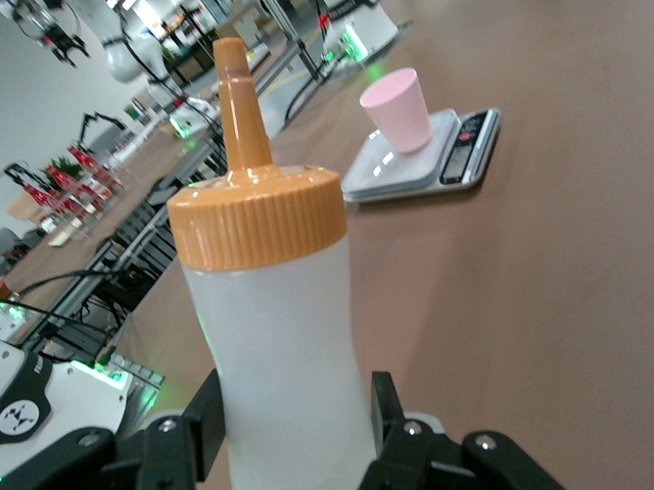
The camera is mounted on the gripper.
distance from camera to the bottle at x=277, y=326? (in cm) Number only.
10.4
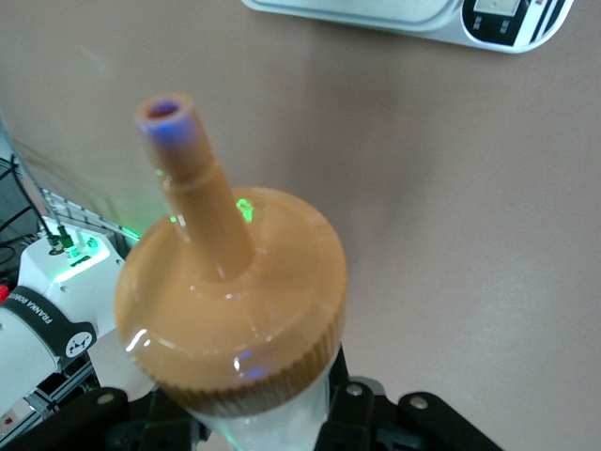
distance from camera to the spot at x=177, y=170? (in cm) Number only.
6.8
